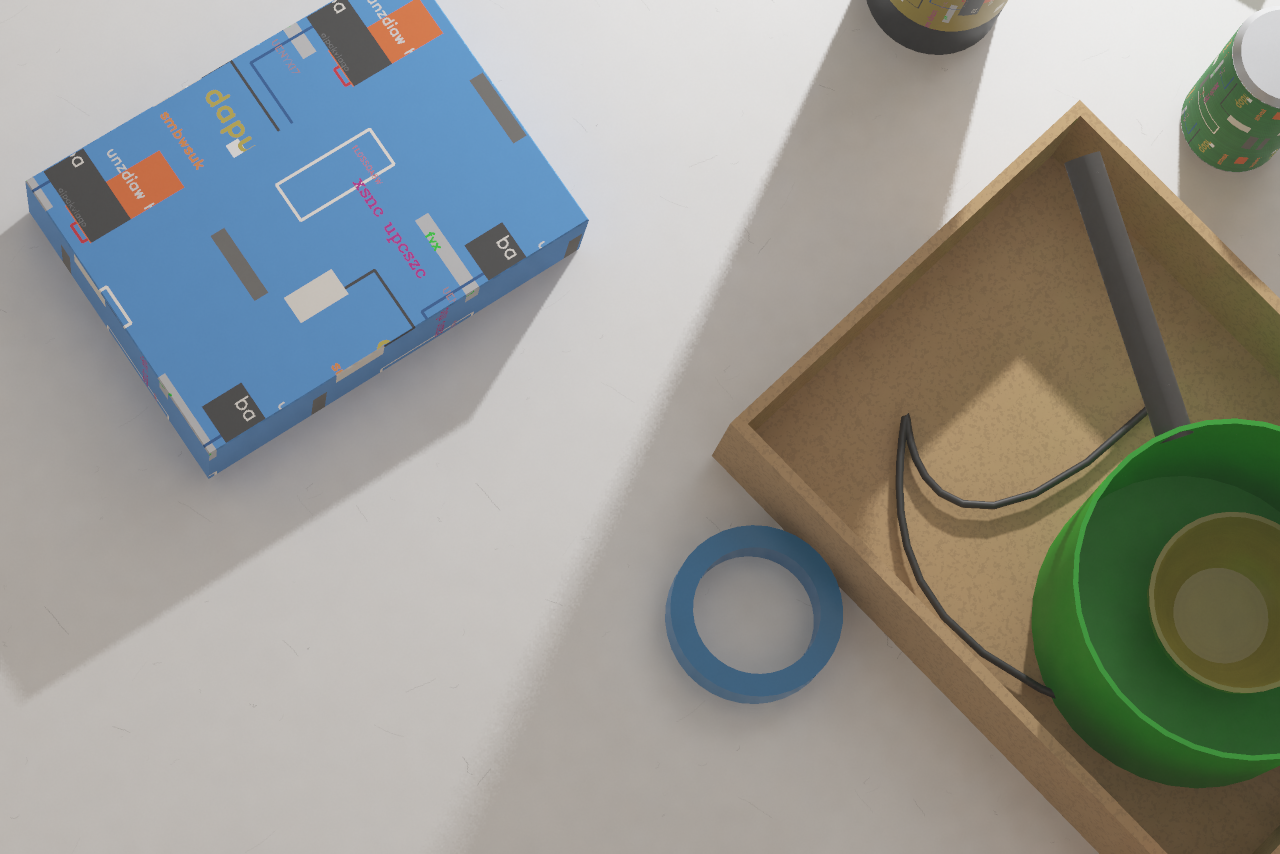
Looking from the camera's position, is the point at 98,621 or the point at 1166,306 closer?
the point at 98,621

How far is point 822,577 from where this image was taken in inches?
81.80

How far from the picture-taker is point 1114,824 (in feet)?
6.626

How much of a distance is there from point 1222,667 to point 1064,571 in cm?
14.4

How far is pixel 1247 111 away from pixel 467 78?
0.468 metres

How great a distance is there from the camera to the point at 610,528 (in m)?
2.094

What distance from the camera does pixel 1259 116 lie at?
2110 millimetres

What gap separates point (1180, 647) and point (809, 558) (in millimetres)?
230

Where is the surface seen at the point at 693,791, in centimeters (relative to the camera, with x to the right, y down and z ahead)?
(3.1, 21.3, 205.9)

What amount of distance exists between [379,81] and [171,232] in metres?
0.155

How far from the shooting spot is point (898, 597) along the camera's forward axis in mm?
2030

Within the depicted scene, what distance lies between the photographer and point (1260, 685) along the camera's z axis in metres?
2.079

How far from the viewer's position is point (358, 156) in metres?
2.075

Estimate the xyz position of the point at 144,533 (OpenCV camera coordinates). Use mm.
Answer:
(-290, 62, 2058)

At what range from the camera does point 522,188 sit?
2082mm
